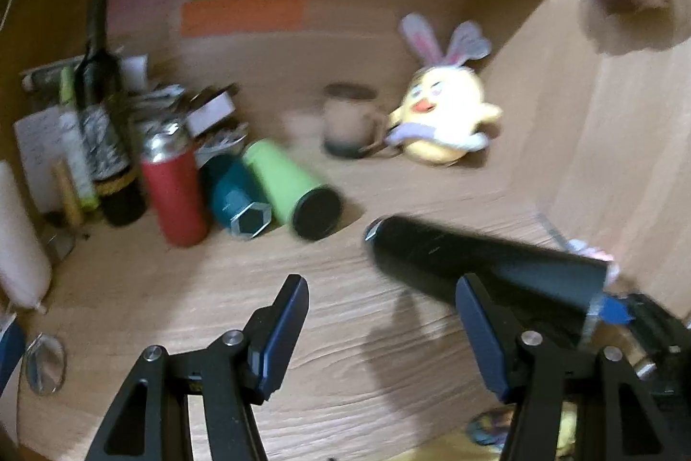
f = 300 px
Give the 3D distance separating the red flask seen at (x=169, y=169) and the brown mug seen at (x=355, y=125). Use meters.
0.299 m
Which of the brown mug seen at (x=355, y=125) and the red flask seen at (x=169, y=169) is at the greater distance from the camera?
The brown mug, I'd say.
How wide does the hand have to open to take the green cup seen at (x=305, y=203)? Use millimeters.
Around 58 mm across.
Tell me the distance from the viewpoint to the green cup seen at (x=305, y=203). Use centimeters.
About 28.4 cm.
